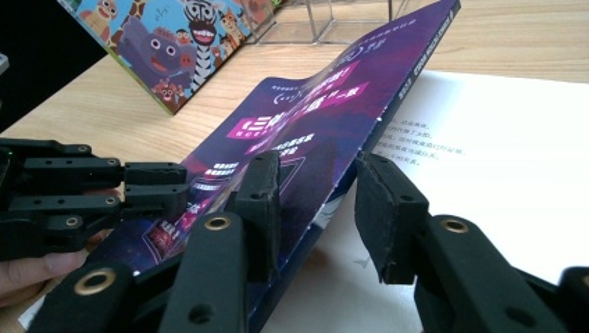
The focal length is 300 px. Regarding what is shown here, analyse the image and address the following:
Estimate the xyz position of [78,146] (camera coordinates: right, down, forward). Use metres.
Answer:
(-0.146, -0.014, 0.203)

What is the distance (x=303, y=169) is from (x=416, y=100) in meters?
0.090

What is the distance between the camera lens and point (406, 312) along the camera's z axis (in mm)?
107

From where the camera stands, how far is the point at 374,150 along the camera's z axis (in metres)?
0.158

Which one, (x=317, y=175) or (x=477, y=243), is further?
(x=317, y=175)

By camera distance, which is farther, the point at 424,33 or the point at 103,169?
the point at 103,169

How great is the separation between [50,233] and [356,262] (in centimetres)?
14.5

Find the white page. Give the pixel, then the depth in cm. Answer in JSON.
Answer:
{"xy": [500, 167], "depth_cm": 13.3}

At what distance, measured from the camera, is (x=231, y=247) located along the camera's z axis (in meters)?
0.062

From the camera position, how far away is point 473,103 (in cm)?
16.0

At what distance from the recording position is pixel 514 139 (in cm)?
14.0

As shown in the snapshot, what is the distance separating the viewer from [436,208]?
12.9cm

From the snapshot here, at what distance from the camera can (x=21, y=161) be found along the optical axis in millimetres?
182

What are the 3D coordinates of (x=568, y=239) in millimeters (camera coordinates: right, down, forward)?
(100, 27, 109)

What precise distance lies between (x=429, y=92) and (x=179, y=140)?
8.49 inches

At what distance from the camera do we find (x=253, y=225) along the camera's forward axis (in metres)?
0.074

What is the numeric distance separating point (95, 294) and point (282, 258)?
1.87 inches

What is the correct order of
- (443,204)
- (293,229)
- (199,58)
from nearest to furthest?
(293,229) < (443,204) < (199,58)
